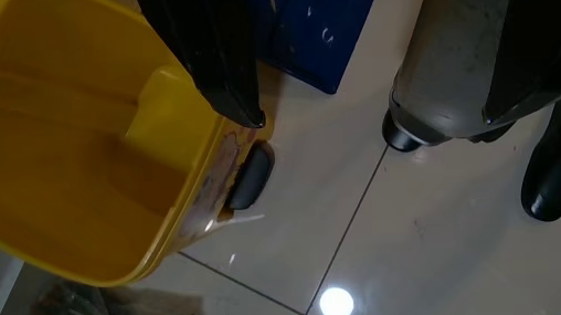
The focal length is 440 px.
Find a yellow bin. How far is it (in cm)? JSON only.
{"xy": [112, 164], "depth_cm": 62.2}
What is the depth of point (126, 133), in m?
0.636
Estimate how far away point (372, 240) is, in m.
0.662
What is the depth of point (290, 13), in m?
0.650
